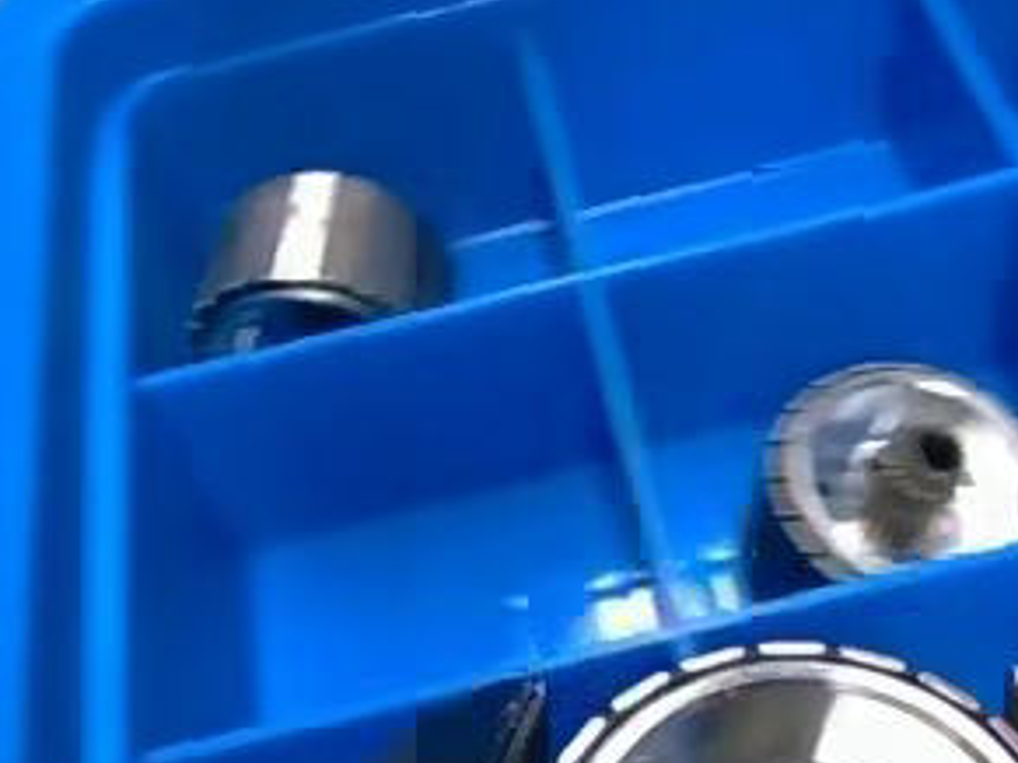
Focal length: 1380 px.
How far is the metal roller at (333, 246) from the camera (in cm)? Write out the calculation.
Real size ≈ 2.7 cm
Edge pixels: (208, 277), (422, 225)
Size in the image = √((422 - 208)² + (277 - 225)²) = 220 px
Depth = focal length · real size / size in the image = 1380 · 2.7 / 220 = 16.9 cm
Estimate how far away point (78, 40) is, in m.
0.162
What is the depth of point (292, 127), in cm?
17.9
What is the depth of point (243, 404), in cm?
15.3
